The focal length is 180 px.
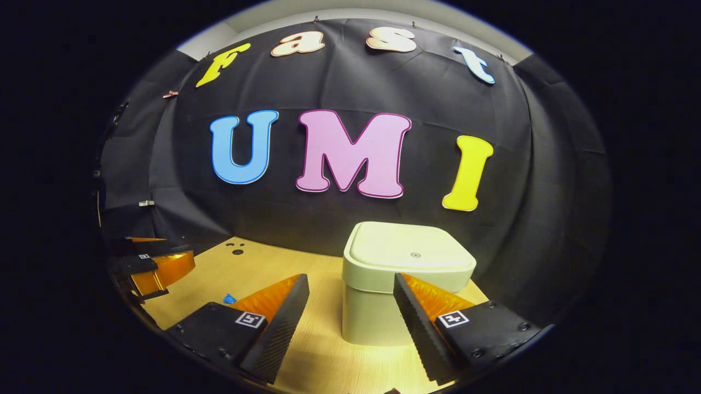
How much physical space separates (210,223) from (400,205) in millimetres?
915

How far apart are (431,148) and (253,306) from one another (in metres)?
0.581

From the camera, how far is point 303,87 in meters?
0.450

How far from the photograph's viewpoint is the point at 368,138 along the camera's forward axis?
19.47 inches

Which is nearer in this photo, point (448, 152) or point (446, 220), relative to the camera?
point (448, 152)

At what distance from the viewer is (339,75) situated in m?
0.432

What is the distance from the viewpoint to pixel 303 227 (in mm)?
655

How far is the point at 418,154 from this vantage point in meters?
0.500

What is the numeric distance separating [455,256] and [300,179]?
20.09 inches

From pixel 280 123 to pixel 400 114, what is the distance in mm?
389

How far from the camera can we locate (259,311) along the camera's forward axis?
2.92 inches

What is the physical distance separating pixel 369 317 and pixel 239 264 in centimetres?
59.9

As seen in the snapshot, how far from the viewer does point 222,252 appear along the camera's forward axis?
61.9cm

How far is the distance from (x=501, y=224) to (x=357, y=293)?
735 mm

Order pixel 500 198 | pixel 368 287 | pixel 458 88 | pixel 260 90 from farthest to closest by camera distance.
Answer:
1. pixel 500 198
2. pixel 260 90
3. pixel 458 88
4. pixel 368 287

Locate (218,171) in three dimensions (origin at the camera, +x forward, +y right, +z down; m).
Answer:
(0.539, -0.523, -0.144)

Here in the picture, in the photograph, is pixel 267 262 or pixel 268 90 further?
pixel 267 262

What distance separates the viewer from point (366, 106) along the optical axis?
0.463 m

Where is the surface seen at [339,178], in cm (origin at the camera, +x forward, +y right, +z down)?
(55.2, -3.6, -8.8)

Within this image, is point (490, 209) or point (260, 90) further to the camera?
point (490, 209)

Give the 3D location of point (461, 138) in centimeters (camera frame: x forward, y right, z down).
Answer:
(45.4, 36.3, -24.1)

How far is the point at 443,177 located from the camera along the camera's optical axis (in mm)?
516

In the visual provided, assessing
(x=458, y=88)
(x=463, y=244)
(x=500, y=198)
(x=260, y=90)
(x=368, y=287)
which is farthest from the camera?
(x=463, y=244)
